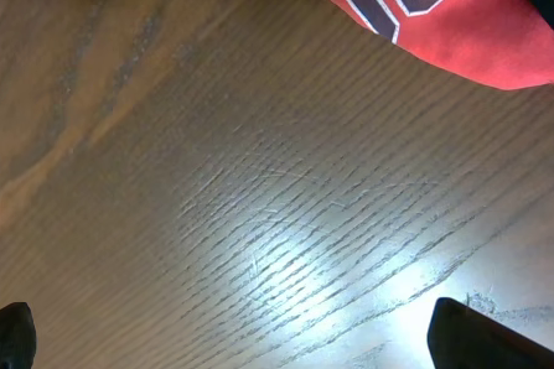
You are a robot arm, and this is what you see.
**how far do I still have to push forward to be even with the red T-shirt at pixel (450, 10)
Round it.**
10 cm.

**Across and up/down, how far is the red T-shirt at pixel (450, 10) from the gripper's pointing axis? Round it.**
Right: 9 cm and up: 7 cm.

